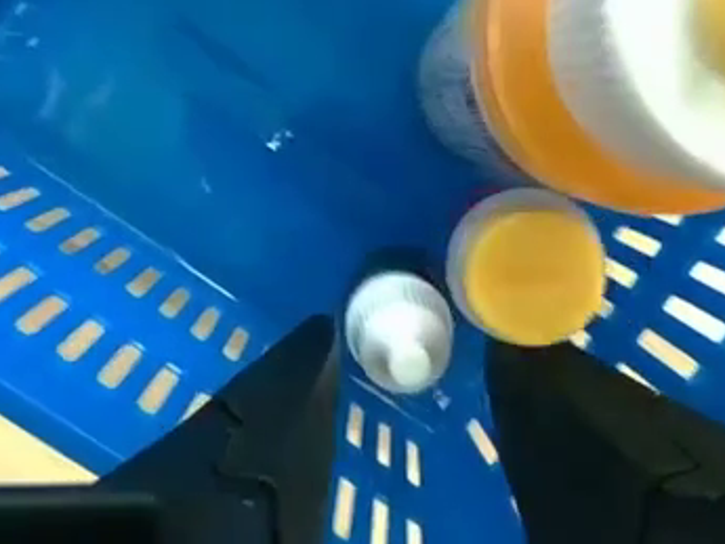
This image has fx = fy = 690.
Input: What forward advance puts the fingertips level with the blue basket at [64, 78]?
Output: 4.4 cm
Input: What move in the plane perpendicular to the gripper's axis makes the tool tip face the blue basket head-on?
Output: 7.0 cm left and 3.6 cm up
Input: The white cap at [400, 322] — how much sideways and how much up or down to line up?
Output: 0.5 cm left and 0.8 cm up
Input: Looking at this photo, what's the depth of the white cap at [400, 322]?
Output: 10.0 cm
